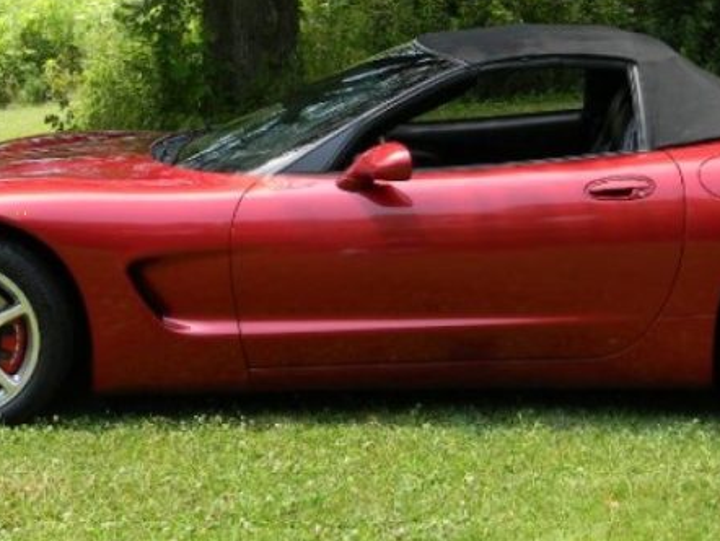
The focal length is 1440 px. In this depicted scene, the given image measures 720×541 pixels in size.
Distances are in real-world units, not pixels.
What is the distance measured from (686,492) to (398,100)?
168cm

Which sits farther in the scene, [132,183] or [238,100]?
[238,100]

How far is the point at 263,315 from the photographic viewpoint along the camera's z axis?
4.76m

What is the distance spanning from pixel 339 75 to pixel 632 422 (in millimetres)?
1801

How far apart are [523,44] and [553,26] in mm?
356

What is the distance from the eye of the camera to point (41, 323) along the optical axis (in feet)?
15.7

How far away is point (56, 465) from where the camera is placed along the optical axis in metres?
4.44

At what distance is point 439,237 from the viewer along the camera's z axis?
4.69 m

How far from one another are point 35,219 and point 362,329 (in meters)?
1.12

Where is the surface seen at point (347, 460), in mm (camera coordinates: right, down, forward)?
(-35, 582, 4459)

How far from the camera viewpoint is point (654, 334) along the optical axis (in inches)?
187

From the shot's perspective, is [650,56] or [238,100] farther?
[238,100]

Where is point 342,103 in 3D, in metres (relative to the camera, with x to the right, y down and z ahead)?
(-0.06, -0.59, 5.13)

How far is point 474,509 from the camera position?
4044 mm

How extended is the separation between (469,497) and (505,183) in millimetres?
1133

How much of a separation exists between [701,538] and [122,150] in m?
2.75

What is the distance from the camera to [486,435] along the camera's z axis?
15.3ft

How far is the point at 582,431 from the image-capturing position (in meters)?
4.71

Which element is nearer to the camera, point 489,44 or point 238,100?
point 489,44

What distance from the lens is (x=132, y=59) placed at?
12.2 metres

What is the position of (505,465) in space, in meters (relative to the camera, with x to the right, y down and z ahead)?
(0.44, 0.59, 4.39)
